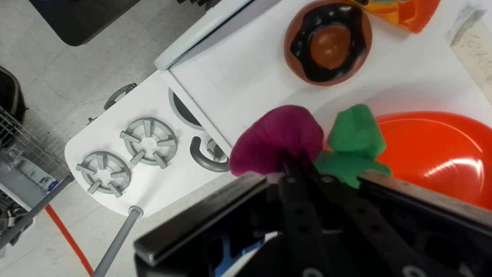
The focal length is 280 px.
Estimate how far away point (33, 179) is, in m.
1.19
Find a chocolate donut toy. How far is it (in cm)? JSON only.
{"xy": [328, 42], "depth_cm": 19.3}
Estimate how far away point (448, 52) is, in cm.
20.9
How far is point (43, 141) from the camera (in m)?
1.27
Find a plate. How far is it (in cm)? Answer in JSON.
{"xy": [434, 154], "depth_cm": 24.3}
